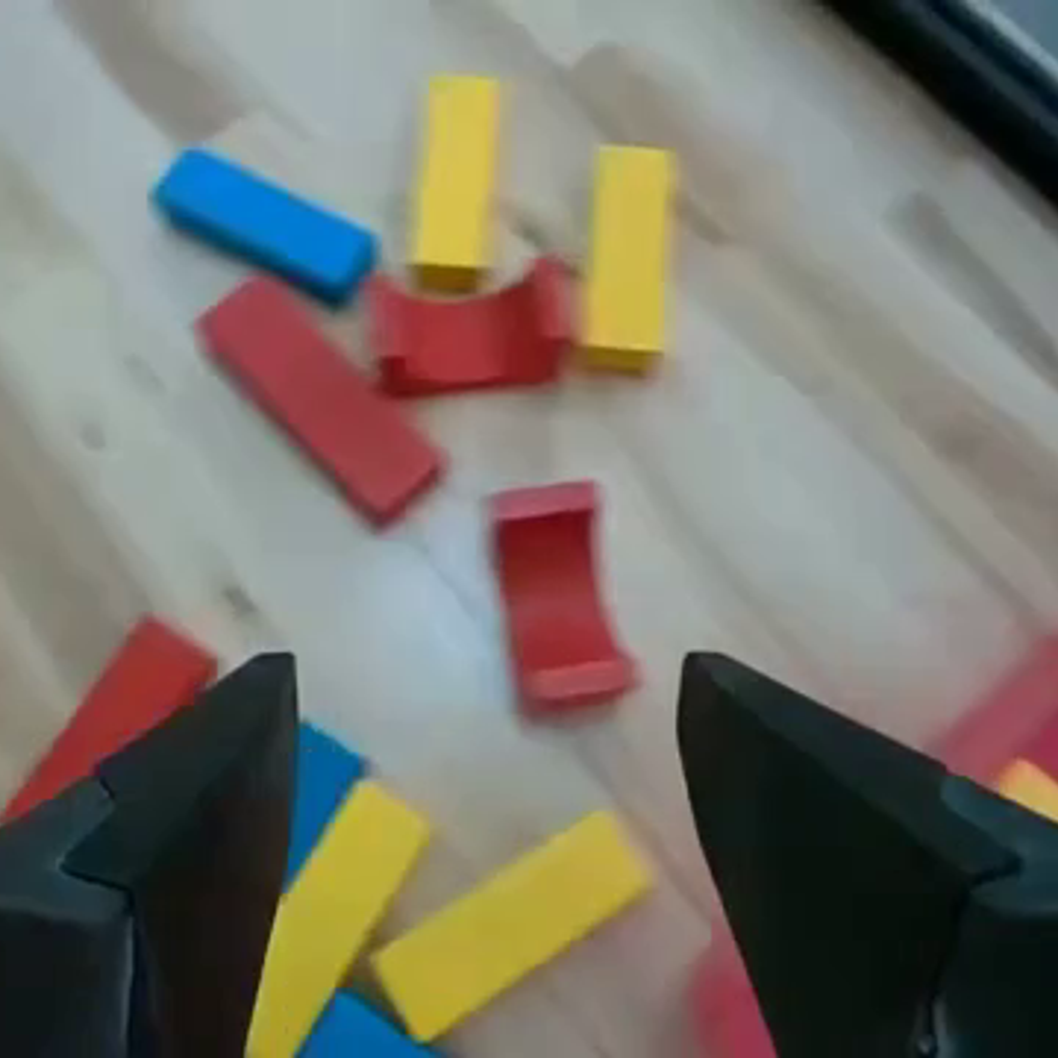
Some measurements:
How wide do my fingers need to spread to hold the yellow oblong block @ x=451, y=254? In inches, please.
It's about 1.0 in across.
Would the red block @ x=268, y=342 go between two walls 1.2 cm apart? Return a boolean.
False
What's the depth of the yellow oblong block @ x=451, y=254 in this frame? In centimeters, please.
About 31.0 cm.
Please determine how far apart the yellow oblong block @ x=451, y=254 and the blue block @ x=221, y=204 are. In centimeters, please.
Straight line: 8.0 cm.
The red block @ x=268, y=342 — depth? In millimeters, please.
Estimated at 306 mm.
